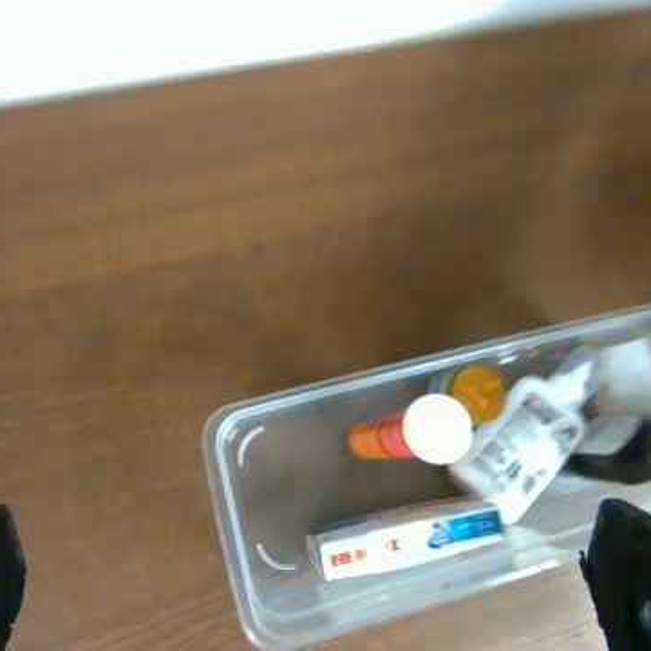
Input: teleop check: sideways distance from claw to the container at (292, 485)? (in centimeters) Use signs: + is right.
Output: -1.3
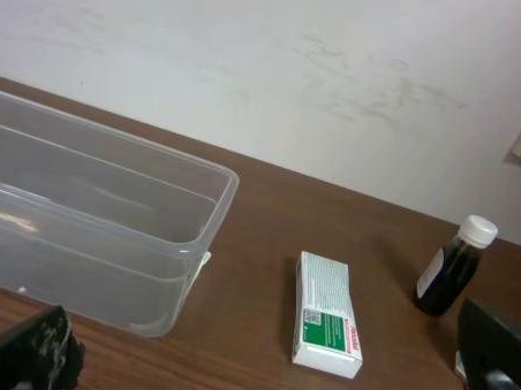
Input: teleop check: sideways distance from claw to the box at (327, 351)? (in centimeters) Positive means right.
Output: +6.0
